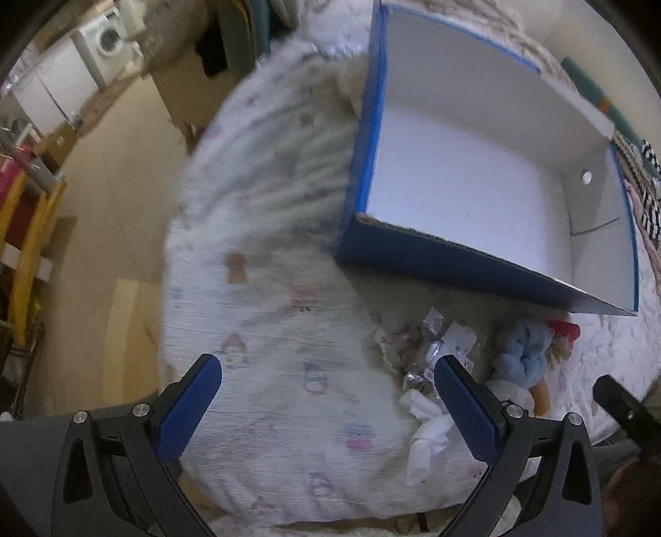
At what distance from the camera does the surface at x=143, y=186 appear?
roughly 784 millimetres
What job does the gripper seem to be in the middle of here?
It seems to be sorting or packing the small items on the patterned sheet, perhaps into the open box.
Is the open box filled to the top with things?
No, it looks empty.
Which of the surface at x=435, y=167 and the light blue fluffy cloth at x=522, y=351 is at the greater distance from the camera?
the surface at x=435, y=167
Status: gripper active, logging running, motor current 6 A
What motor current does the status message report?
6 A
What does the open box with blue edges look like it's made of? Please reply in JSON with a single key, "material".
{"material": "cardboard"}
